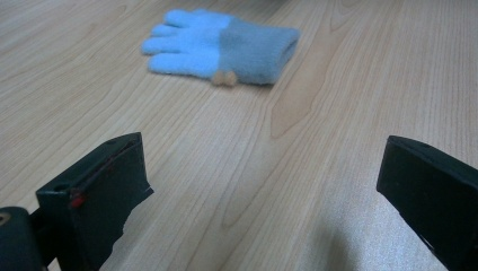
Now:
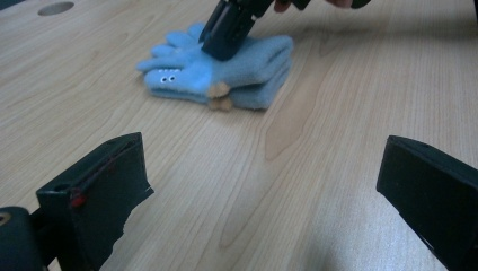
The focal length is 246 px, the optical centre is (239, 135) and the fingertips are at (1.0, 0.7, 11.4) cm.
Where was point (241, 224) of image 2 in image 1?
[245, 203]
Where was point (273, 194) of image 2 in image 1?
[279, 173]
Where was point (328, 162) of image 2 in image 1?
[338, 140]
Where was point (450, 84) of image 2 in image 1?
[471, 60]
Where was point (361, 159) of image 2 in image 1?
[372, 138]
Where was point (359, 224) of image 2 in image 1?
[369, 205]
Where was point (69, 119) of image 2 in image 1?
[66, 93]
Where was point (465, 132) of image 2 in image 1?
out of view
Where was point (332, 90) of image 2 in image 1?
[342, 66]
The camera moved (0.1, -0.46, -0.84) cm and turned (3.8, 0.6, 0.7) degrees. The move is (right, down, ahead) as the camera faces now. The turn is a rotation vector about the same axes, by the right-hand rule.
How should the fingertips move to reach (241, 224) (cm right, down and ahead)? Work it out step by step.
Same point in image 1: (245, 203)
Lens distortion: small
With the camera's turn undone = (245, 203) rotated by (-3.8, -0.6, -0.7) degrees = (243, 221)
Shift in y = 221 − 224 = -3 px, too small to triangulate
Depth by eye ≈ 13.1 cm
Right of the camera = (x − centre x) × depth ÷ focal length = (241 − 239) × 13.1 ÷ 246 = 0.1 cm
Down from the camera = (y − centre y) × depth ÷ focal length = (224 − 135) × 13.1 ÷ 246 = 4.7 cm
Offset = (right, down, depth) − fingertips = (0.1, 4.7, 13.1) − (1.0, 0.7, 11.4) = (-0.9, 4.0, 1.7) cm
If I closed now, would that point be between the fingertips? no
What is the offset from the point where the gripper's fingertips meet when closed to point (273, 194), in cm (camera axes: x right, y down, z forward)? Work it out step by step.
Same point in image 1: (279, 173)
Lens distortion: small
With the camera's turn undone = (279, 173) rotated by (-3.8, -0.6, -0.7) degrees = (277, 189)
Shift in y = 189 − 194 = -5 px, too small to triangulate
Depth by eye ≈ 14.1 cm
Right of the camera = (x − centre x) × depth ÷ focal length = (273 − 239) × 14.1 ÷ 246 = 1.9 cm
Down from the camera = (y − centre y) × depth ÷ focal length = (194 − 135) × 14.1 ÷ 246 = 3.4 cm
Offset = (right, down, depth) − fingertips = (1.9, 3.4, 14.1) − (1.0, 0.7, 11.4) = (0.9, 2.7, 2.7) cm
If I closed now, would that point be between the fingertips? no
